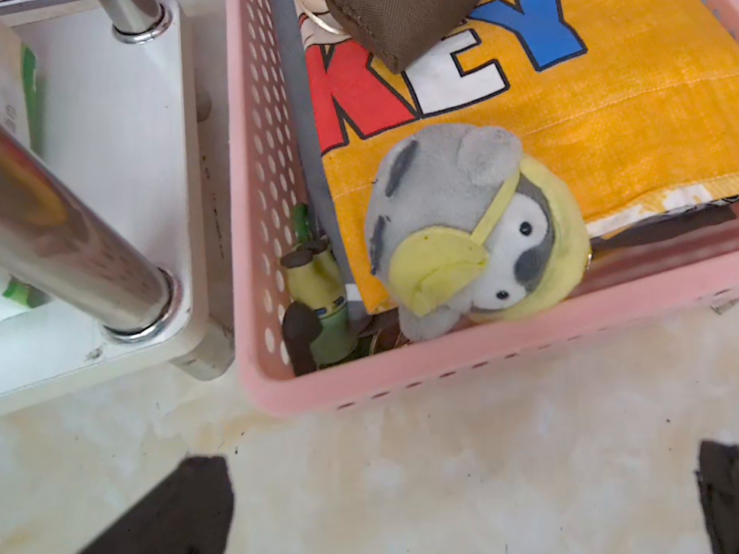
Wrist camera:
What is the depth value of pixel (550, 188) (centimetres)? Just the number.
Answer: 16.6
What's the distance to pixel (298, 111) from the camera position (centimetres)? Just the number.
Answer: 26.8
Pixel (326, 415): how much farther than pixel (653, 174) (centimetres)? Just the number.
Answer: 6.1
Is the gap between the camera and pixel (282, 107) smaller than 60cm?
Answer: yep
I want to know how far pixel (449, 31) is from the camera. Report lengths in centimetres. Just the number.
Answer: 24.7
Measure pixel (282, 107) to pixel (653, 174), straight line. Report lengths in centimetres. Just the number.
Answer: 19.9
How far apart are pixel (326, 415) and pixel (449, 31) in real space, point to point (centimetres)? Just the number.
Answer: 18.7
